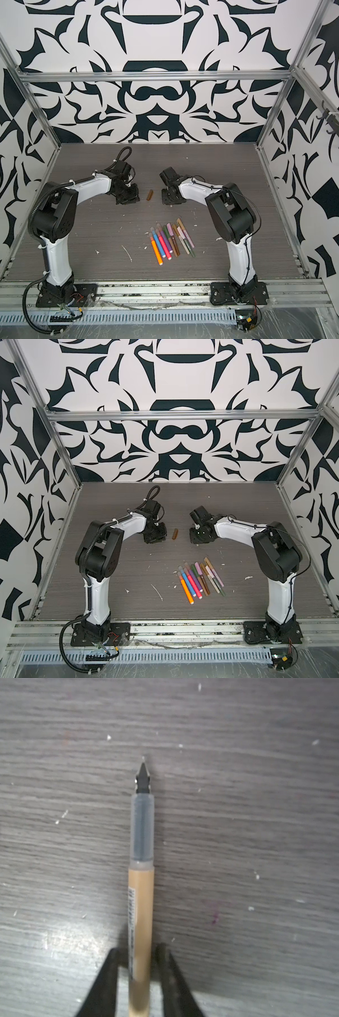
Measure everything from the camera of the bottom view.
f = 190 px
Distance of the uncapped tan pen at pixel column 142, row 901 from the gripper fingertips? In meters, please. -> 0.031m
